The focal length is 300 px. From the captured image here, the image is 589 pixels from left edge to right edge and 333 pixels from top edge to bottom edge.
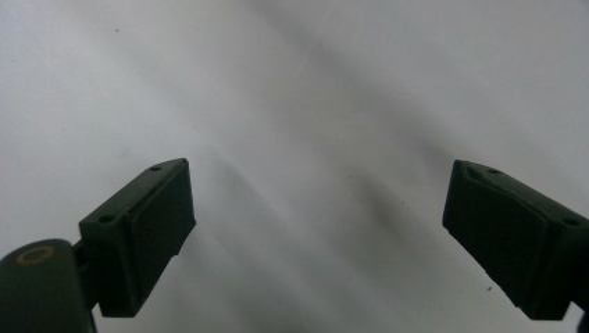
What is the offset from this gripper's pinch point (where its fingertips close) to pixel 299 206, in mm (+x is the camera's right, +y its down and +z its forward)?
(-7, 7, 6)

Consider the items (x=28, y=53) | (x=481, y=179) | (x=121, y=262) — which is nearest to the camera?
(x=121, y=262)

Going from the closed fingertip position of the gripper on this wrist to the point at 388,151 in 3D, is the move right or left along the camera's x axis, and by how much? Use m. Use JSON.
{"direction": "right", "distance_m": 0.030}

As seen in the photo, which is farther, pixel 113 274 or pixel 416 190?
pixel 416 190

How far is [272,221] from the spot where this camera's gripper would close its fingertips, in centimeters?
2.2

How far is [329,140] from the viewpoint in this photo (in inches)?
4.77

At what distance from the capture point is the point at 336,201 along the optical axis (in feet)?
0.39

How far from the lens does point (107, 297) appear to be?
6.3 centimetres

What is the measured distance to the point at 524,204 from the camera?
0.07m

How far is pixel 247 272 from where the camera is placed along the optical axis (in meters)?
0.12

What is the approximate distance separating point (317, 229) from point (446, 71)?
8.6 cm

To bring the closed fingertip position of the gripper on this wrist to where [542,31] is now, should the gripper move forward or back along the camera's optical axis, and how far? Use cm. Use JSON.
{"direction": "forward", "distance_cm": 1.8}

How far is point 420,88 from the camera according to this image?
4.94 inches

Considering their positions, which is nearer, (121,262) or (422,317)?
(121,262)

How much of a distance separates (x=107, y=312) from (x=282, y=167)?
2.86 inches

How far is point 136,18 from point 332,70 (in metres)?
0.08

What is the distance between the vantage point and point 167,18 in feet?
0.39

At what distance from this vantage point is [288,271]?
0.383 feet

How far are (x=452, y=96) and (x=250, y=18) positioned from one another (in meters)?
0.09

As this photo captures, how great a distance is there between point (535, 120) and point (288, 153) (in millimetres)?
108

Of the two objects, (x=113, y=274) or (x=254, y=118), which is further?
(x=254, y=118)

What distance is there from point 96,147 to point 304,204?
0.08m

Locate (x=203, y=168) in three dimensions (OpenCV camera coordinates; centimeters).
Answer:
(-3.4, 0.1, 11.6)

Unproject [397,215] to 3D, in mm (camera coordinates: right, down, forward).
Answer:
(42, 20, 122)

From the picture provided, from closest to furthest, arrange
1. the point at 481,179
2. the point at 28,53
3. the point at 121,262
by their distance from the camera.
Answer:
the point at 121,262 < the point at 481,179 < the point at 28,53

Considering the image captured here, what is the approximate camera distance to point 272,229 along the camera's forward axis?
11.7 centimetres

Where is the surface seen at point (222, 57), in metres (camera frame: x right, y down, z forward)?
(-0.028, -0.043, 0.119)
